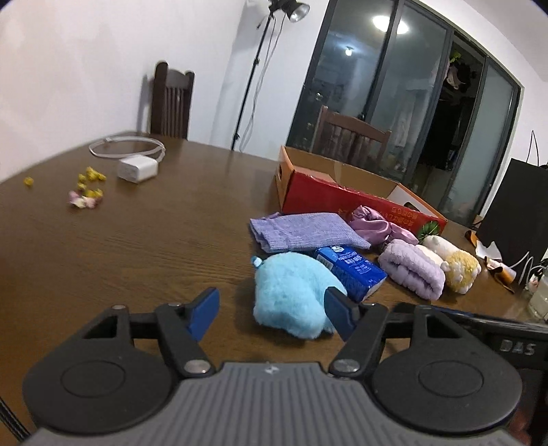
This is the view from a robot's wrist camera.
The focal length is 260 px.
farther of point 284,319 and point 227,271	Point 227,271.
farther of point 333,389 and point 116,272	Point 116,272.
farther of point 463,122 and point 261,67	Point 463,122.
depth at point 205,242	27.8 cm.
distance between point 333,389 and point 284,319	13.3 cm.
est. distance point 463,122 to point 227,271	341.1 cm.
